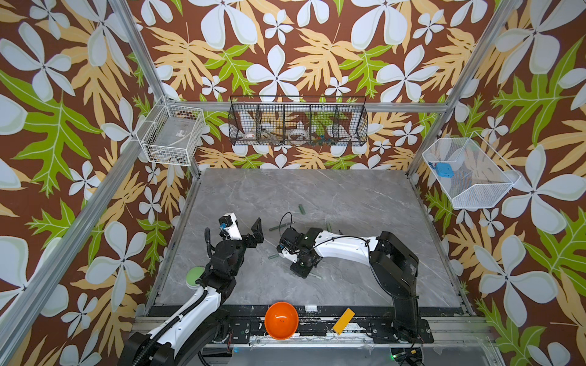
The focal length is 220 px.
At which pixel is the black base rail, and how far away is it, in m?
(246, 324), 0.765 m
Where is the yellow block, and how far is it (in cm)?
(347, 317), 77.4 cm
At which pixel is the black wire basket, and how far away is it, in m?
(258, 121), 0.985 m
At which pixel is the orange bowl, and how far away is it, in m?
(281, 319), 0.772 m
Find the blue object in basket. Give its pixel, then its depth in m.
(443, 169), 0.872 m
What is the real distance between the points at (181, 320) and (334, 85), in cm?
91.6
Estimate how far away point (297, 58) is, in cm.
82.1
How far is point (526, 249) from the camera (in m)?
0.633
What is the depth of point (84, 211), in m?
0.573
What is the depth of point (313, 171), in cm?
125.1
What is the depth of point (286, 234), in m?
0.727
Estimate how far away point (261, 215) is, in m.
1.055
